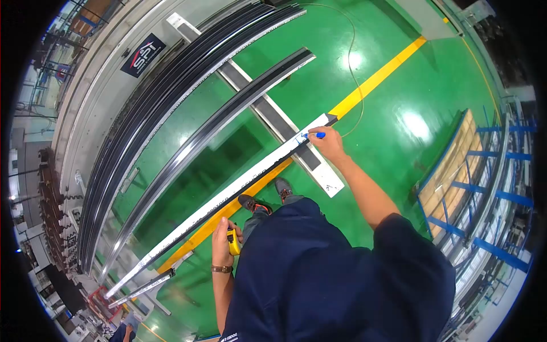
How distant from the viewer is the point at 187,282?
5.760ft

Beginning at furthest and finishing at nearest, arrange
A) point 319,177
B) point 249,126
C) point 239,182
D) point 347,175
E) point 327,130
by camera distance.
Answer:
1. point 249,126
2. point 319,177
3. point 239,182
4. point 327,130
5. point 347,175

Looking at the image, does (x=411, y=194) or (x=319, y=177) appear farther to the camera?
(x=411, y=194)

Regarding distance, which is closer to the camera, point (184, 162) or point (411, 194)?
point (184, 162)

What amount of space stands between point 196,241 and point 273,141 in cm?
126.8

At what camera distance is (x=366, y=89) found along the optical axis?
1491 mm

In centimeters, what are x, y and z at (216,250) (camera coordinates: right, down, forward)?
(-16.1, 20.5, 40.8)

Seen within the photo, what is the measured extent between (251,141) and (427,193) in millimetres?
2058

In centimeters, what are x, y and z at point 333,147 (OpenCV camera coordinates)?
(16.1, -7.2, 49.2)

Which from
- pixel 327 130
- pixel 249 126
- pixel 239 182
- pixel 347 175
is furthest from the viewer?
pixel 249 126

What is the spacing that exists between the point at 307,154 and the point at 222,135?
0.96 metres

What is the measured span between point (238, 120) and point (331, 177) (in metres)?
1.00

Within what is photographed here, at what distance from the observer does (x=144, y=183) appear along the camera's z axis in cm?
163.5

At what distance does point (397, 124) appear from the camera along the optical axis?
1501 mm

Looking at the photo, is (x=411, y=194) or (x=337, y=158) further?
(x=411, y=194)

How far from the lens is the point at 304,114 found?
1431 mm

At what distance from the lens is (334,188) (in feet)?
2.44

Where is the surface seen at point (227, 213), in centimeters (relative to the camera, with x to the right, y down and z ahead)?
(-45.9, 37.2, 152.3)

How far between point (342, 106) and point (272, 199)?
104.9 centimetres

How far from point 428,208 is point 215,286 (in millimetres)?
2003

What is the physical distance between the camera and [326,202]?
4.900ft

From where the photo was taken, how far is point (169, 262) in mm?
1722

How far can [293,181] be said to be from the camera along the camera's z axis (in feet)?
5.06
